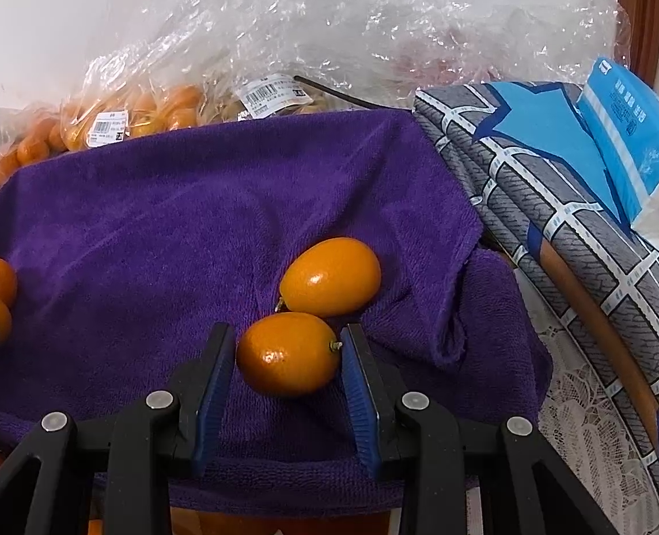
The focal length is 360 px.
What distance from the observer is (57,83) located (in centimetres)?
29.7

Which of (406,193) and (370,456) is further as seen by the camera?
(406,193)

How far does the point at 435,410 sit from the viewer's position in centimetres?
7.9

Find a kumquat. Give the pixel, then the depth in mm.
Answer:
(287, 354), 108 mm

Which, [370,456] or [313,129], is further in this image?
[313,129]

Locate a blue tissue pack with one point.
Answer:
(649, 163)

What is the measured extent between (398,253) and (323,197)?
0.179 ft

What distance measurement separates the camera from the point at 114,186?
22.1 centimetres

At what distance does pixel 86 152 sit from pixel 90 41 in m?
0.196

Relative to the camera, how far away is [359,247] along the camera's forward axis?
5.58 inches

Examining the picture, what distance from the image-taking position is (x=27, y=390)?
124 mm

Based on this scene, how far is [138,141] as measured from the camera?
0.701 ft

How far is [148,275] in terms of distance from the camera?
0.567 ft

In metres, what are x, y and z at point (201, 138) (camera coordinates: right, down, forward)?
(-0.084, -0.086, 0.215)

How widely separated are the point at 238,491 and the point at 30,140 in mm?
404

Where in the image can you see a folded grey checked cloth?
(568, 220)

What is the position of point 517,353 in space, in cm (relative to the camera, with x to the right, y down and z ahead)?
(6.4, 2.9, 10.6)

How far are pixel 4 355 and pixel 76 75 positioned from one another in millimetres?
342

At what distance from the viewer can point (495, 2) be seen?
28.1 centimetres

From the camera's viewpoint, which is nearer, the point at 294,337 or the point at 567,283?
the point at 294,337
